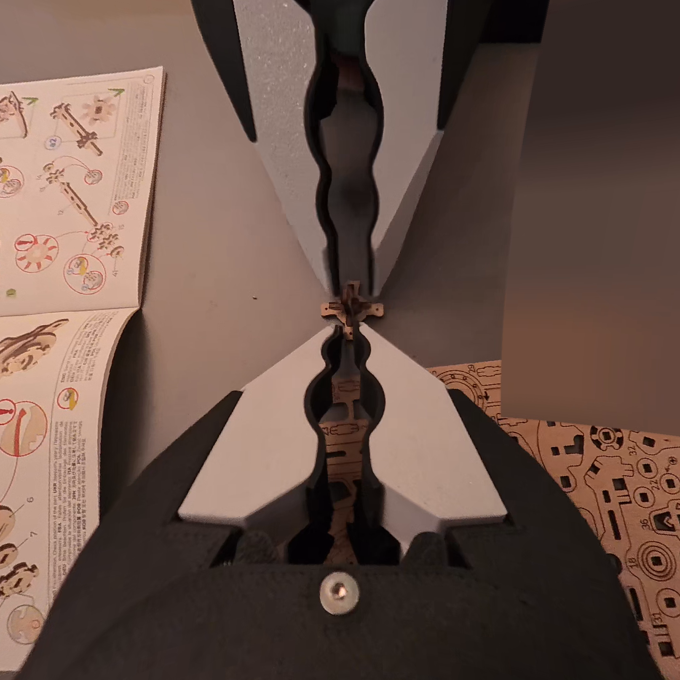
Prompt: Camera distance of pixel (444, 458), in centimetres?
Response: Around 7.3 centimetres.

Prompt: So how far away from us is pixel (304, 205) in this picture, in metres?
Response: Around 0.133 metres.

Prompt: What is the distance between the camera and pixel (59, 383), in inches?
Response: Around 5.7 inches.

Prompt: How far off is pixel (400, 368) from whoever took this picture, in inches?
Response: Around 4.1 inches.

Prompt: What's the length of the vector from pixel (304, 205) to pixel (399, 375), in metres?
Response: Around 0.076 metres.

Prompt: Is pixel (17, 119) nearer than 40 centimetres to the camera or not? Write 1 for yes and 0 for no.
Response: 1

